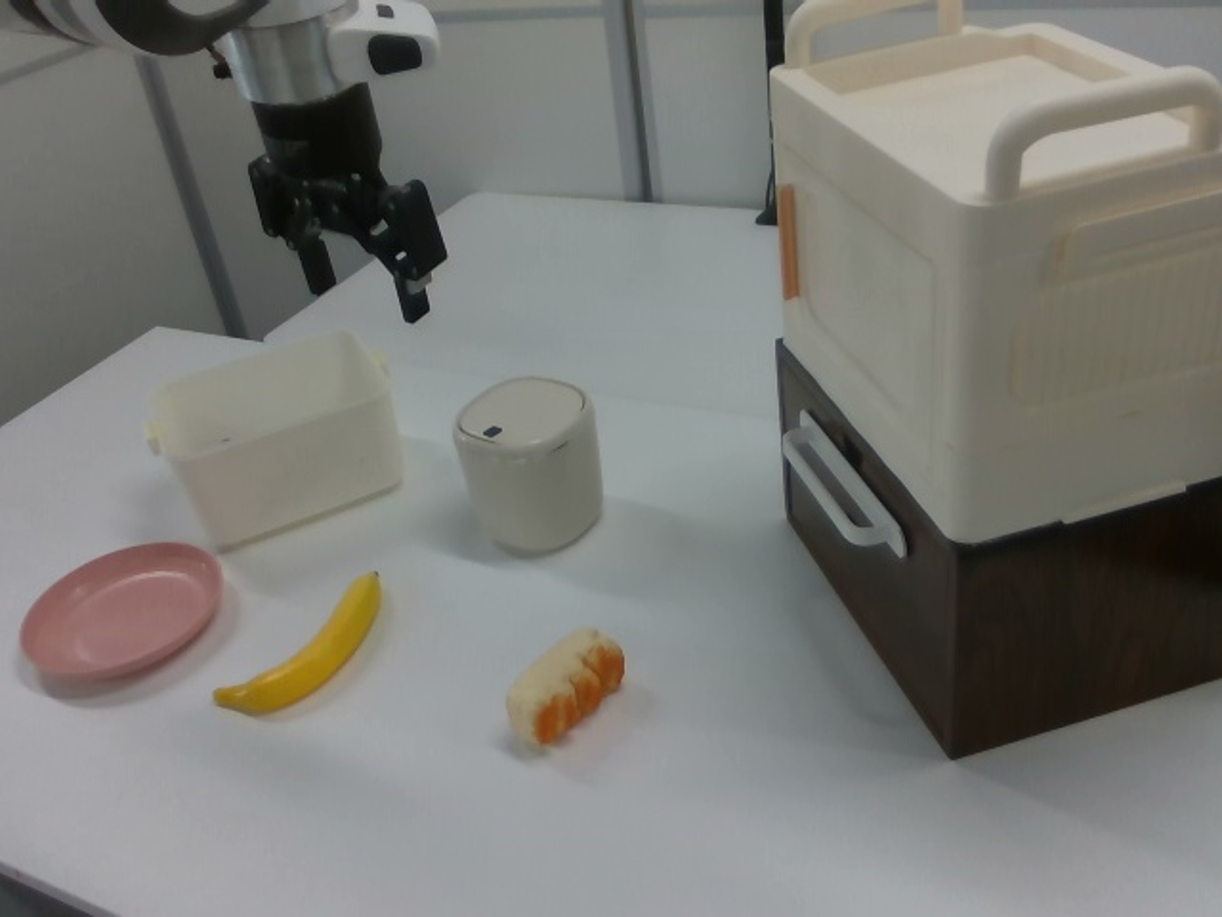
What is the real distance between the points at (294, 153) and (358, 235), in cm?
7.0
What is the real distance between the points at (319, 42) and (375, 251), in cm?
14.3
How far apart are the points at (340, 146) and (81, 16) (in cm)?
17.2
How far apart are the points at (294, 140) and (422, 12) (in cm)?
11.6
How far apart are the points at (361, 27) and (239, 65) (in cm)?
7.8
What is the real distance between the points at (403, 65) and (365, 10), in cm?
4.0
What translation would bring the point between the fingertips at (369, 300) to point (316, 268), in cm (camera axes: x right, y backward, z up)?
-4.1, -0.5, 2.5
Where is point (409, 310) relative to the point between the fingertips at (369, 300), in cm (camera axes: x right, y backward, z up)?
3.6, 3.6, -1.2
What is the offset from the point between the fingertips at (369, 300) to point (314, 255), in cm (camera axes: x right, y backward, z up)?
-4.1, 0.0, 3.4
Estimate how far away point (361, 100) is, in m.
0.741
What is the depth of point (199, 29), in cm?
61.9
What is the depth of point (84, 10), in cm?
60.1
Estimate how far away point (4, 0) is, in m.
0.641
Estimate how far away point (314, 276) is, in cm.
85.7
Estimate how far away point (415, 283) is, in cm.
80.2
